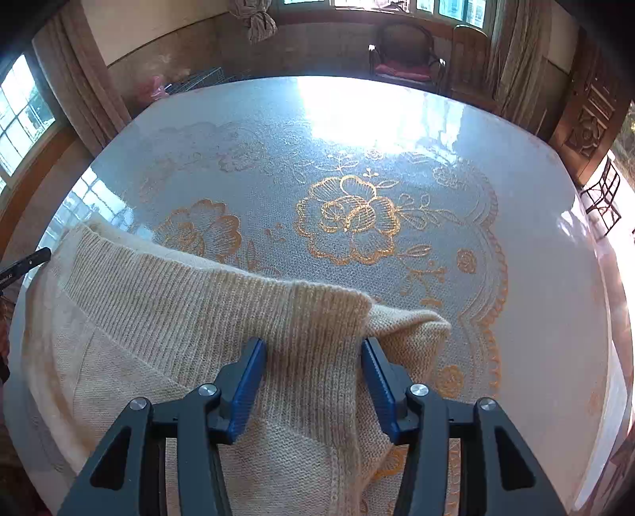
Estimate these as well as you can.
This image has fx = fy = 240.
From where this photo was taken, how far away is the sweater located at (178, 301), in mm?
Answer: About 135 mm
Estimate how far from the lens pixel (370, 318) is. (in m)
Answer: About 0.119 m
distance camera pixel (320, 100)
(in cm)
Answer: About 32.9 cm
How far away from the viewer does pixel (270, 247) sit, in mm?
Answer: About 211 mm
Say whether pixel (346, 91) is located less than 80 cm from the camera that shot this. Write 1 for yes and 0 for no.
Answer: 1
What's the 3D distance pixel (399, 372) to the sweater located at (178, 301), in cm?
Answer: About 12.9 cm
